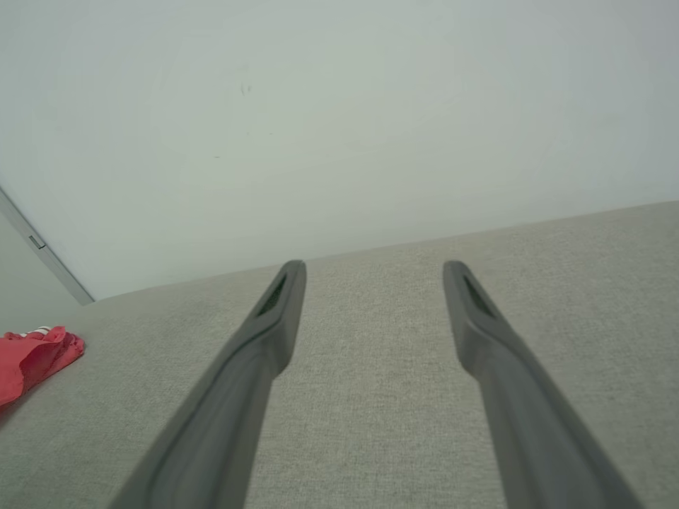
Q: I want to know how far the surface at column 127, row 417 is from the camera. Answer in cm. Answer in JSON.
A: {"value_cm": 34.2}
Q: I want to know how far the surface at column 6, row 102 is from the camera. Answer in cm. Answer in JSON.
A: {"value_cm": 67.5}
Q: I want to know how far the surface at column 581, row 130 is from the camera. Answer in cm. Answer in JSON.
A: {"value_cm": 48.6}
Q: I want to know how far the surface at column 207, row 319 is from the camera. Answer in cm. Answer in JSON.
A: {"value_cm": 45.1}
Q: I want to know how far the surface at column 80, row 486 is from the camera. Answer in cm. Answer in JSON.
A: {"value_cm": 29.1}
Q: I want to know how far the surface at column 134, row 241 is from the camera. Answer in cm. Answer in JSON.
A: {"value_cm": 79.8}
